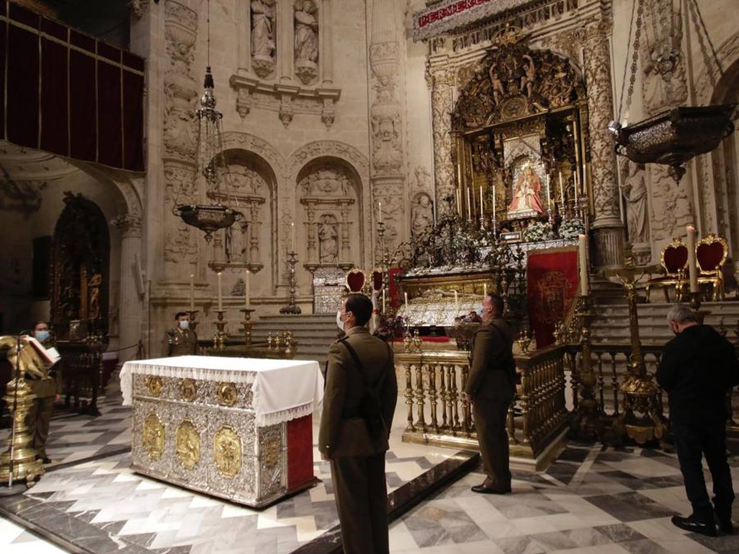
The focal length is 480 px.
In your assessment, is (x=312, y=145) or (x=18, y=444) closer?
(x=18, y=444)

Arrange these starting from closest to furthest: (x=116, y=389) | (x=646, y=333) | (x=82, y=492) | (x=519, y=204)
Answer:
(x=82, y=492) < (x=646, y=333) < (x=116, y=389) < (x=519, y=204)

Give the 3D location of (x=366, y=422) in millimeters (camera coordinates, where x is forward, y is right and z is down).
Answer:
(2492, -18, 759)

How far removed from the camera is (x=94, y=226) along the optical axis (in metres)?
11.6

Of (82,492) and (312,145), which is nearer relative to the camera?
(82,492)

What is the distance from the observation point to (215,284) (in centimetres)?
1231

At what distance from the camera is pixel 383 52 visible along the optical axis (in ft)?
46.7

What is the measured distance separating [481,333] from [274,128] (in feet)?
38.3

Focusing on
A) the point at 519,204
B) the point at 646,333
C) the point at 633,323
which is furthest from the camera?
the point at 519,204

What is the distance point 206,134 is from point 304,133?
10.1 ft

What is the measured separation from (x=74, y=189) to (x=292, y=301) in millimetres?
6679

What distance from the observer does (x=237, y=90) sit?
521 inches

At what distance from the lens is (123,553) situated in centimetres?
298

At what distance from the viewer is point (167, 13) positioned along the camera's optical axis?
1152 centimetres

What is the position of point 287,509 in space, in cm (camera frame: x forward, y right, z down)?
(362, -62, 176)

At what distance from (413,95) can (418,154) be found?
6.02ft

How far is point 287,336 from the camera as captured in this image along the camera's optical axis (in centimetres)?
662

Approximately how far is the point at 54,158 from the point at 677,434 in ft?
48.9

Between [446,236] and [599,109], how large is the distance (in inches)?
187

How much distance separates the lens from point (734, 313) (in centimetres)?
735

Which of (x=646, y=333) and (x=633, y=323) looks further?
(x=646, y=333)

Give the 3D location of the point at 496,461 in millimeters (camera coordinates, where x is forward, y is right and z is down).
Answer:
(3793, 1000, 1461)

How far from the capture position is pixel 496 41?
43.5ft
